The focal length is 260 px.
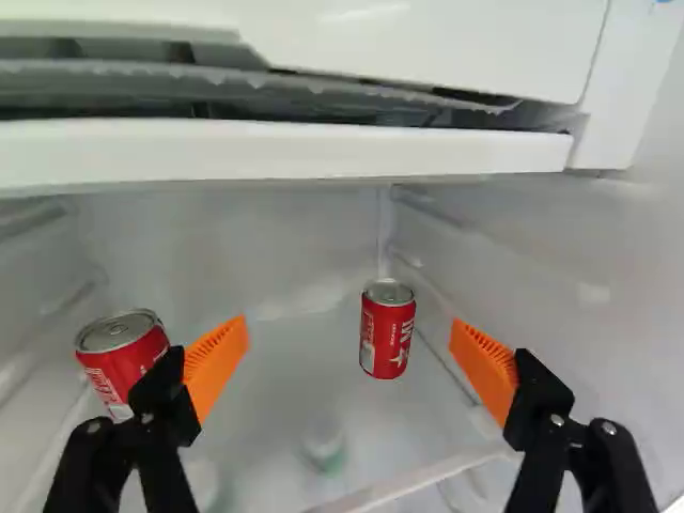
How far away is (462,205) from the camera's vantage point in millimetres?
248

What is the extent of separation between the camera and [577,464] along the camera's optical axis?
10.1 cm

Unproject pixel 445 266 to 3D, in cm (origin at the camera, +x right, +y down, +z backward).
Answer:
(10.4, -0.2, -28.5)

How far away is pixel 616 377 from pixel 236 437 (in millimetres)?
304

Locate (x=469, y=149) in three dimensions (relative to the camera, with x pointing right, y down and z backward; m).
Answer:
(0.046, -0.047, -0.100)

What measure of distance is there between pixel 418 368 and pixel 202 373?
259 millimetres

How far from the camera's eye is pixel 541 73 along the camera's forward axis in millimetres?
91

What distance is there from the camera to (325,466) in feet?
0.76

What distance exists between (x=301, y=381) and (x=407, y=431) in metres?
0.13

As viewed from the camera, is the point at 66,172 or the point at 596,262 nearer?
the point at 66,172

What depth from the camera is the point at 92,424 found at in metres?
0.10

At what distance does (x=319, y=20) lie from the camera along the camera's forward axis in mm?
64

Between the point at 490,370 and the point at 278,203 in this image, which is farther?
the point at 278,203

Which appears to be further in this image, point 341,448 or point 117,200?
point 117,200

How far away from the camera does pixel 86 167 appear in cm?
6.8

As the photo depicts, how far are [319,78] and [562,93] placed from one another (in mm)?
97

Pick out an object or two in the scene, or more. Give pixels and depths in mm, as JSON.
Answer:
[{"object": "white-lined fridge", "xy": [234, 234], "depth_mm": 345}, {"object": "small red metal can", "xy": [389, 331], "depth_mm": 257}]

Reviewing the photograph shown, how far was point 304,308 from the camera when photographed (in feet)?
1.35
